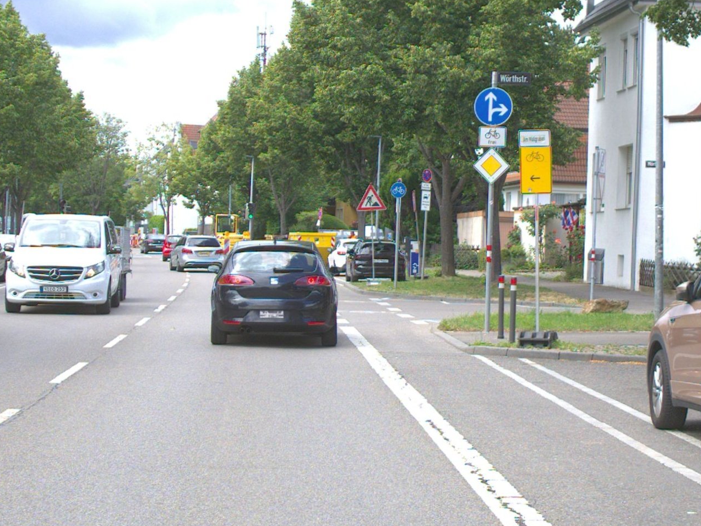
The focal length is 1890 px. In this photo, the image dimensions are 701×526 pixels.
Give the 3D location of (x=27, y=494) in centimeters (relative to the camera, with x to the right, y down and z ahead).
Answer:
(-185, 132, 1080)

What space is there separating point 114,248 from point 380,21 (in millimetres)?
16696

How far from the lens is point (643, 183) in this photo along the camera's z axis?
52.0 meters

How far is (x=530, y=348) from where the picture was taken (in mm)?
24463

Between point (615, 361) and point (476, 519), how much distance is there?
525 inches

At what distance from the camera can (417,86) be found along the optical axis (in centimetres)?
4640

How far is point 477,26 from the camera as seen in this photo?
49.0 metres

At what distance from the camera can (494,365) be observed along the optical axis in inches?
876

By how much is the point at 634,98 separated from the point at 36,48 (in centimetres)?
2799

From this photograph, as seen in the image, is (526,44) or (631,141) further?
(631,141)

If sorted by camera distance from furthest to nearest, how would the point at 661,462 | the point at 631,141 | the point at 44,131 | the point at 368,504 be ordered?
the point at 44,131, the point at 631,141, the point at 661,462, the point at 368,504

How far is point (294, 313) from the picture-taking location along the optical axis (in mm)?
24709

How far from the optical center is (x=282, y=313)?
24.7 meters

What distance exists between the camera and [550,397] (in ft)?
59.7

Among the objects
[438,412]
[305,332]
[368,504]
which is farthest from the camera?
[305,332]

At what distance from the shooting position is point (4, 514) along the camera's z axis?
10076mm

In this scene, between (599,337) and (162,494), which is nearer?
(162,494)

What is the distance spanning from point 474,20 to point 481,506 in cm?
3872

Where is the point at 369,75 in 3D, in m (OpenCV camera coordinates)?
(0.49, -4.70, 47.53)

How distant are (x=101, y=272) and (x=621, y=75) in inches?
946

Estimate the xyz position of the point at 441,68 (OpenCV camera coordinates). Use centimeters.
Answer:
(224, -476, 4653)

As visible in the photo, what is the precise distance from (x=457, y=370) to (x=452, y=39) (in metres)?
27.8

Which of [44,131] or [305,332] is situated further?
[44,131]
